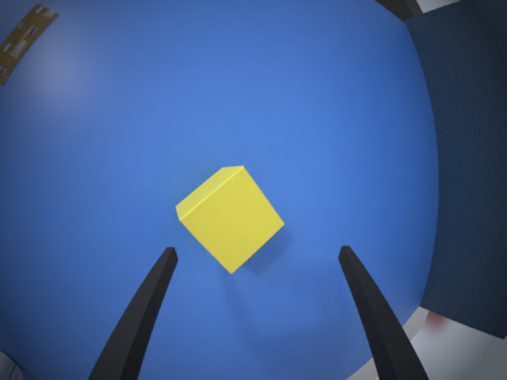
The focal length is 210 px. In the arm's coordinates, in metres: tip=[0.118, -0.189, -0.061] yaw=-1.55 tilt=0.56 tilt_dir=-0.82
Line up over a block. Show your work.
Block: at (229, 217)
Spot straight below the gripper: (244, 243)
Gap right in the image ≈ -0.009 m
Gap up in the image ≈ 0.017 m
Image right, in the arm's axes = (cos(yaw), sin(yaw)) = (cos(-1.55), sin(-1.55)) = (0.021, -1.000)
Image up, in the arm's axes = (-sin(yaw), cos(yaw)) = (1.000, 0.021)
Move = gap right · image right + gap up · image up = -0.009 · (0.021, -1.000) + 0.017 · (1.000, 0.021) = (0.017, 0.009) m
New position = tip + move = (0.118, -0.189) + (0.017, 0.009) = (0.135, -0.180) m
Distance to move = √(0.017² + 0.009²) = 0.019 m
Lined up to begin with (within 0.02 m)? 0.019 < 0.02, so yes
